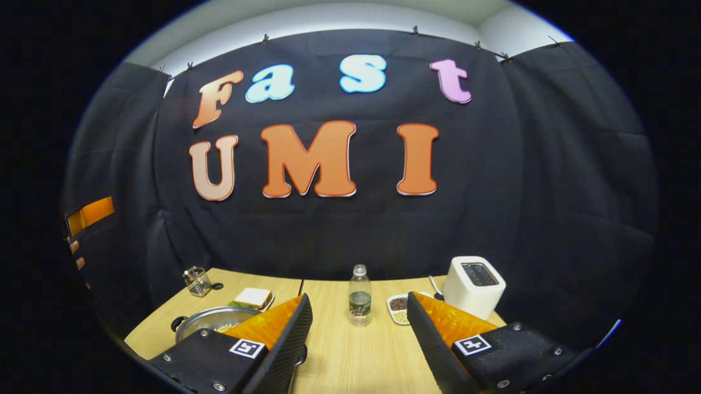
Query: Estimate how far from the lens the spot at pixel column 285, row 266 is.
(A) 37.9cm (B) 72.0cm
Result: B
Query: Which is nearer to us in this shot, the spot at pixel column 319, row 247 or the spot at pixel column 314, row 328?
(A) the spot at pixel column 319, row 247 (B) the spot at pixel column 314, row 328
Result: B
Query: please estimate depth for the spot at pixel column 288, row 203
(A) 48.6cm (B) 69.1cm
Result: B
Query: I want to know how far the spot at pixel column 496, row 122 is from the camera.
(A) 14.0cm (B) 65.5cm (C) 30.3cm (D) 6.5cm
Result: B
Query: Depth to the spot at pixel column 273, row 331, please.
(A) 14.2cm (B) 24.3cm (C) 41.7cm (D) 8.3cm
Result: D
Query: Let me know the depth of the spot at pixel column 348, row 215.
(A) 271.2cm (B) 138.1cm (C) 70.4cm
Result: C
